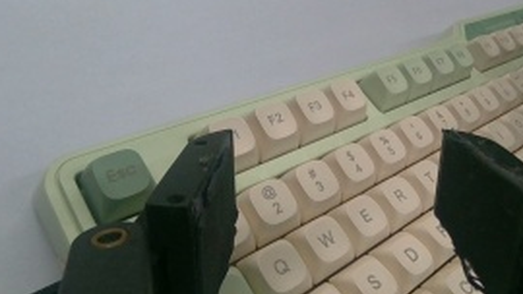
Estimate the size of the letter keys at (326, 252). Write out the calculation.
Actual size ~ 1.6 cm
Endpoints: (308, 225), (337, 268)
Apparent size = sqrt((337 - 308)**2 + (268 - 225)**2) = 52 px
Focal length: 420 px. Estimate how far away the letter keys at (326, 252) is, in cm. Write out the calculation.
Depth = focal length * actual size / apparent size = 420 * 1.6 / 52 = 12.9 cm
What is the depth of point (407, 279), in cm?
13.6
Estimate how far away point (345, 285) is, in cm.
12.8
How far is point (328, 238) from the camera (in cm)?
13.4
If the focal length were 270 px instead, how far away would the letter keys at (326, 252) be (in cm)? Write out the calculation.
Depth = focal length * actual size / apparent size = 270 * 1.6 / 52 = 8.3 cm
